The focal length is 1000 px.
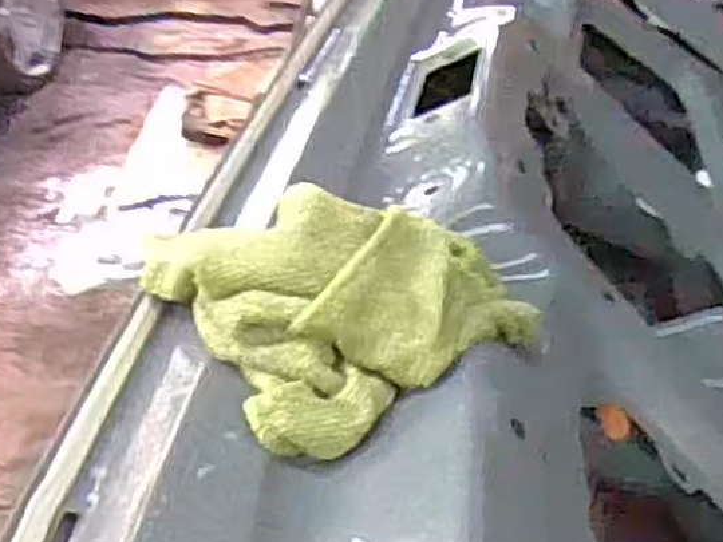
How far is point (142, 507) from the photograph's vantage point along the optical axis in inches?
11.48

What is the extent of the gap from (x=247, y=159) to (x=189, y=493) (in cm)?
25.9

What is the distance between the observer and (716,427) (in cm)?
52.7

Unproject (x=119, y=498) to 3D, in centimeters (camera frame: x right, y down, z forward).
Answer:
(-7.2, 6.8, 29.6)

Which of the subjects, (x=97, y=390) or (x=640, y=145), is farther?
(x=640, y=145)

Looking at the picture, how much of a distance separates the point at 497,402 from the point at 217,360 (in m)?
0.100

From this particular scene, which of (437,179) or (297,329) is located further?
(437,179)

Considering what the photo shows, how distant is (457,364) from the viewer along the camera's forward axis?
1.150ft

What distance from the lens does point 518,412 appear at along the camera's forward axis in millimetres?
341

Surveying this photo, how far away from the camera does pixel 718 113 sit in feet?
3.129

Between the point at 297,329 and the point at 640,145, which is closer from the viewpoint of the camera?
the point at 297,329

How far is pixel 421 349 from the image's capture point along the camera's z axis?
1.124ft

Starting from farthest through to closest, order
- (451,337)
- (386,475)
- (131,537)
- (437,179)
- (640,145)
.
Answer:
(640,145), (437,179), (451,337), (386,475), (131,537)

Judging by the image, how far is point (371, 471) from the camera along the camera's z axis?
0.321 metres

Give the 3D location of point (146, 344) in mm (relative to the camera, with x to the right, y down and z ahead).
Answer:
(-81, 28, 375)

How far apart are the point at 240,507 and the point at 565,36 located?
0.626 meters

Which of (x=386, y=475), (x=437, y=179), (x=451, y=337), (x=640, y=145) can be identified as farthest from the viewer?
(x=640, y=145)

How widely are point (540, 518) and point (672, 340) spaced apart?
285 mm

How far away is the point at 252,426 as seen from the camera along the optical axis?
0.322 meters

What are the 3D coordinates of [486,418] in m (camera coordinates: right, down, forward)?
(0.041, 0.048, 0.326)

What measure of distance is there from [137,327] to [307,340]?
0.080 meters

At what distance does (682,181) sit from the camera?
808 millimetres

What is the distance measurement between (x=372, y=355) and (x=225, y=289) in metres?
0.056
